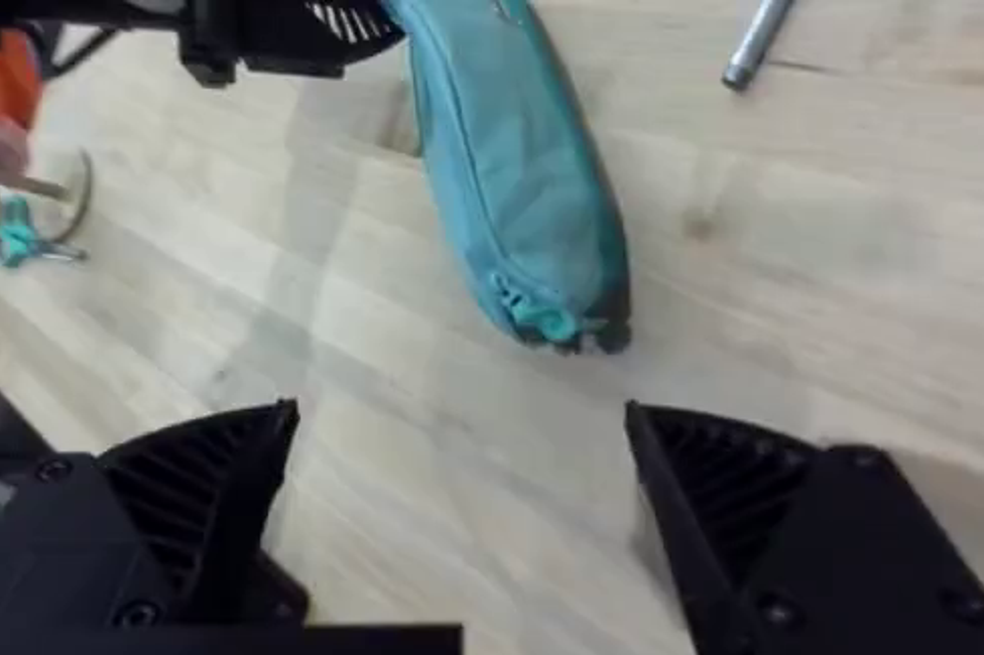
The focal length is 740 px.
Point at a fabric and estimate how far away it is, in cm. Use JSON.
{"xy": [519, 190], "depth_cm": 33.6}
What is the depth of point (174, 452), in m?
0.156
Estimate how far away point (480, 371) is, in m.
0.427
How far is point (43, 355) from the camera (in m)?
0.743
